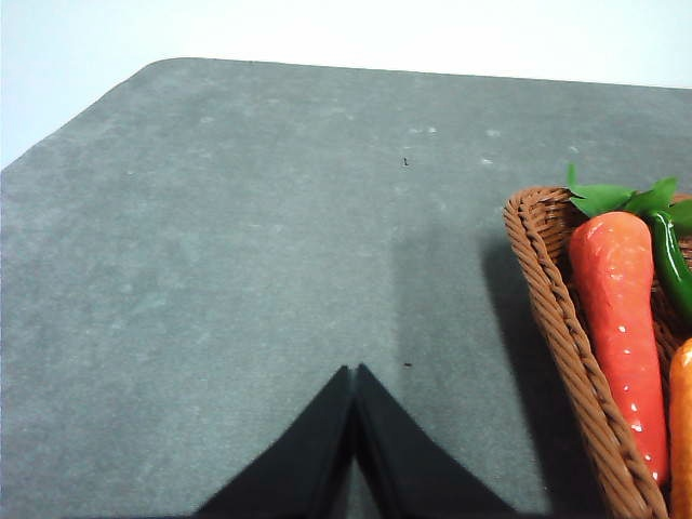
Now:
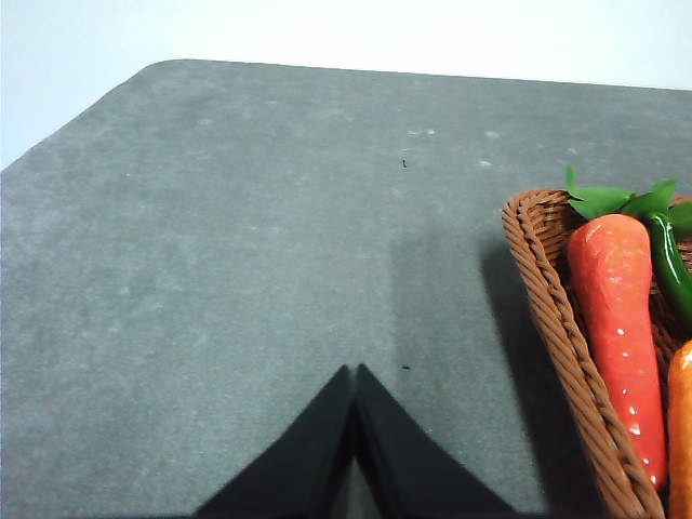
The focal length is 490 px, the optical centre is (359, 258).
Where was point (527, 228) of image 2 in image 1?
[528, 226]
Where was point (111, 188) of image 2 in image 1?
[113, 186]
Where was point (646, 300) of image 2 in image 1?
[647, 297]
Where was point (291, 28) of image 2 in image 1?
[292, 27]
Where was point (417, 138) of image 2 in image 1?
[419, 137]
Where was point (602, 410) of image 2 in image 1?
[604, 406]
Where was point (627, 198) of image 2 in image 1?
[628, 196]
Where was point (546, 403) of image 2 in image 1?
[548, 400]
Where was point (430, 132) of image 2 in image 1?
[432, 130]
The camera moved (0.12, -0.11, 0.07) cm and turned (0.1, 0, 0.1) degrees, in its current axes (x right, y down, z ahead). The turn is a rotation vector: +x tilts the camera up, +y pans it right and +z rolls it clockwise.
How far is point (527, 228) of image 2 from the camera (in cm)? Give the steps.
In image 1: (528, 226)
Lens distortion: small
Corrected for the turn = (528, 226) rotated by (-0.1, 0, -0.1) degrees = (528, 227)
Shift in x = 528 − 527 = 1 px, too small to triangulate
Estimated depth ≈ 26.7 cm
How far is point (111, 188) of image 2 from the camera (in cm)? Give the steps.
In image 1: (113, 186)
Lens distortion: small
Corrected for the turn = (113, 186) rotated by (-0.1, 0, -0.1) degrees = (113, 187)
Shift in x = 113 − 111 = 2 px, too small to triangulate
Estimated depth ≈ 41.1 cm
